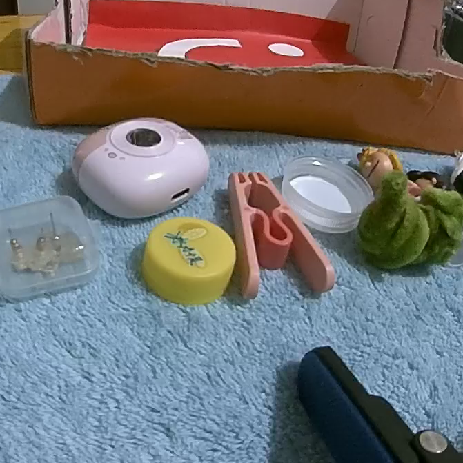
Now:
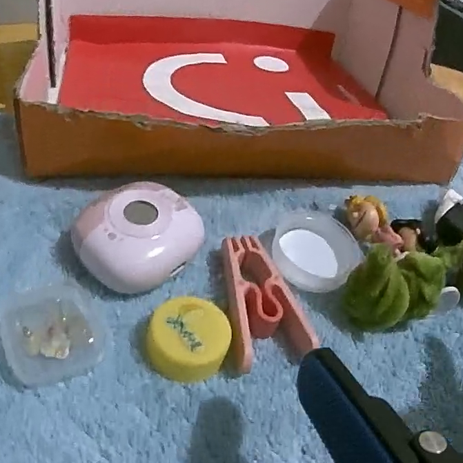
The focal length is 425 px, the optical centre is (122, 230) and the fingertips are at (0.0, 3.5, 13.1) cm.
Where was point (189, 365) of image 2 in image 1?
[189, 280]
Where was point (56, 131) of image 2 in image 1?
[65, 72]
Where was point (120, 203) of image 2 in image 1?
[123, 130]
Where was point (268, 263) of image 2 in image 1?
[277, 196]
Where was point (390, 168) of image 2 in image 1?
[403, 134]
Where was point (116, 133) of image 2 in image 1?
[123, 75]
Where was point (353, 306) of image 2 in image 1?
[369, 241]
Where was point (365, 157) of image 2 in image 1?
[376, 118]
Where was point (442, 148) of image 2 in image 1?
[456, 113]
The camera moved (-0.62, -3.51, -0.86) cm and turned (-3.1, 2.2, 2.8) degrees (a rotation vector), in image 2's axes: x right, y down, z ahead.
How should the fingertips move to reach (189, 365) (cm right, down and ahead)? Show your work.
Match in image 1: (189, 280)
Lens distortion: small
Corrected for the turn = (189, 280) rotated by (3.1, -2.2, -2.8) degrees = (174, 254)
Shift in y = 254 - 365 = -111 px
Pixels from centre = 254 - 230 = 24 px
Depth = (focal length * move down - pixels from centre * move ahead) / shift = (425 * (-3.51) - 24 * (-0.86)) / (-111) = (-1491.75 - (-20.64)) / (-111) = -1471.11 / (-111) = 13.3 cm
Right of the camera ~ 2.2 cm
Down from the camera ~ 4.4 cm
From the fingertips = (right, down, depth) - fingertips = (2.2, 4.4, 13.3) - (0.0, 3.5, 13.1) = (2.2, 0.9, 0.2) cm
Between the fingers? maybe
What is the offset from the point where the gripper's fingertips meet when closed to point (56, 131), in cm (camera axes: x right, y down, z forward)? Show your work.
Match in image 1: (65, 72)
Lens distortion: too large to triangulate
Estimated depth ~ 18.4 cm
Right of the camera = (x - centre x) * depth / focal length = (56 - 122) * 18.4 / 425 = -2.9 cm
Down from the camera = (y - centre y) * depth / focal length = (131 - 230) * 18.4 / 425 = -4.3 cm
From the fingertips = (right, down, depth) - fingertips = (-2.9, -4.3, 18.4) - (0.0, 3.5, 13.1) = (-2.9, -7.8, 5.3) cm
Between the fingers? no
